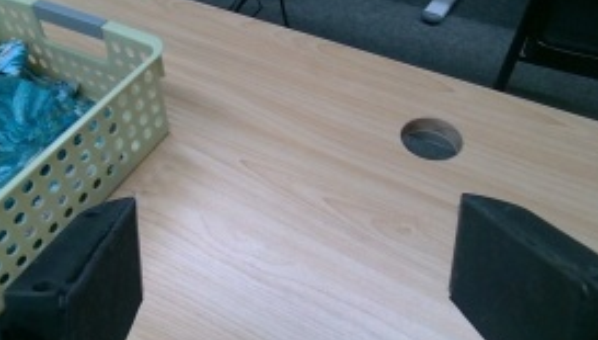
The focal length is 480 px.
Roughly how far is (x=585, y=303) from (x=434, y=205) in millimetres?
301

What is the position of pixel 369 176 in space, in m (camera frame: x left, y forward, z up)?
(-0.054, 0.379, -0.006)

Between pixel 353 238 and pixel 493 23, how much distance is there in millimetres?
1597

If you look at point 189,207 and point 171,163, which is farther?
point 171,163

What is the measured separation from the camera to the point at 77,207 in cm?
32.5

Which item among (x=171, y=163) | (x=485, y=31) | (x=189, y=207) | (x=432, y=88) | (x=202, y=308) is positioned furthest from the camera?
(x=485, y=31)

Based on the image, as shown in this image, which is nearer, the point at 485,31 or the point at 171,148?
the point at 171,148

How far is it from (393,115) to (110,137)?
23.6 centimetres

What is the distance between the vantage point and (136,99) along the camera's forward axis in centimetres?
34.7

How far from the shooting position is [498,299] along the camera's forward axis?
87mm

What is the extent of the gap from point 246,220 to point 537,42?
817 millimetres

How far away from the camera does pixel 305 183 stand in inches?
14.69

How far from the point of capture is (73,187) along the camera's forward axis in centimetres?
31.3

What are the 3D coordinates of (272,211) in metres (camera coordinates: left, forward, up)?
(0.020, 0.354, -0.031)

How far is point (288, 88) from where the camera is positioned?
0.447m

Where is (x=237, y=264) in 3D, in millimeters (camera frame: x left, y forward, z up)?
(43, 325, -65)

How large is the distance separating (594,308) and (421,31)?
5.607ft

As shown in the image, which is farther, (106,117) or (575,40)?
(575,40)

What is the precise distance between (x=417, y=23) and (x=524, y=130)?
1388mm

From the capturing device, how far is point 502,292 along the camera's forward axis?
0.086 meters

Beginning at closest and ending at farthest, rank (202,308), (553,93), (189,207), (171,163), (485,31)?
(202,308) < (189,207) < (171,163) < (553,93) < (485,31)

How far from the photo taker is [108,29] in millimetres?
364

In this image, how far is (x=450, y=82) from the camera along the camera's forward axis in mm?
456
